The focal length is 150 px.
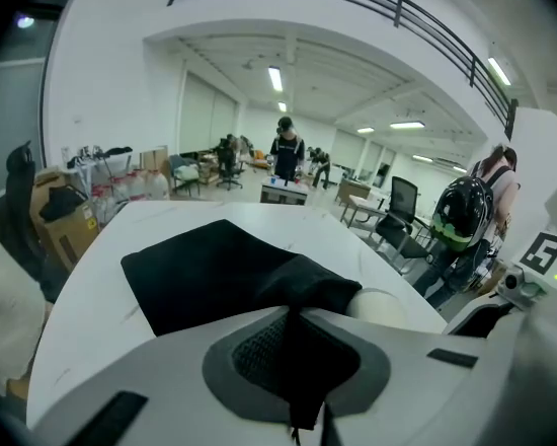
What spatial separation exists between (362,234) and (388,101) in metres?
2.782

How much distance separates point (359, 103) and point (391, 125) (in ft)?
3.251

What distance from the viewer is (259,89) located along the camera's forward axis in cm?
370.7

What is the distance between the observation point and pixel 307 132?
16.925ft

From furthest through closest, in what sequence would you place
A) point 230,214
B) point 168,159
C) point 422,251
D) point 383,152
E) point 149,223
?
point 383,152 > point 168,159 > point 422,251 > point 230,214 > point 149,223

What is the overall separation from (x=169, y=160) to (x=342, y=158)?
211.95 inches

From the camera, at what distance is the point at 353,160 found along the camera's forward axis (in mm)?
5240

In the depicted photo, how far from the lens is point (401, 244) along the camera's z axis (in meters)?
1.097

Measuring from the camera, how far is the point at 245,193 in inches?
136.49

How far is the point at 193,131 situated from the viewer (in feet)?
10.212

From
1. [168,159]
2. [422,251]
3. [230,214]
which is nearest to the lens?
[230,214]

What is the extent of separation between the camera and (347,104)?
3435mm

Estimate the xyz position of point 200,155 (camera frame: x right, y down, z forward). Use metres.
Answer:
(-2.047, -1.758, 3.649)

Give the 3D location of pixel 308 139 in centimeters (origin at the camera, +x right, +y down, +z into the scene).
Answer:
(106.0, -309.3, 523.2)

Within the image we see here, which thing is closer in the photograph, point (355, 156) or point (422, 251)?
point (422, 251)

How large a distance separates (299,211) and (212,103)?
4600 millimetres

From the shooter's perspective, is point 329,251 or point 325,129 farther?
point 325,129

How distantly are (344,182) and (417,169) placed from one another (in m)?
3.896

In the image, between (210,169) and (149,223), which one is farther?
(210,169)

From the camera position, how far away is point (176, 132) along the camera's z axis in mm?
2452

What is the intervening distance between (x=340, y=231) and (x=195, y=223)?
1.363 feet

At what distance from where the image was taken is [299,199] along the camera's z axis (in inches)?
80.45

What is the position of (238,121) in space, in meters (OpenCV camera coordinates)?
(-1.430, -3.562, 4.820)
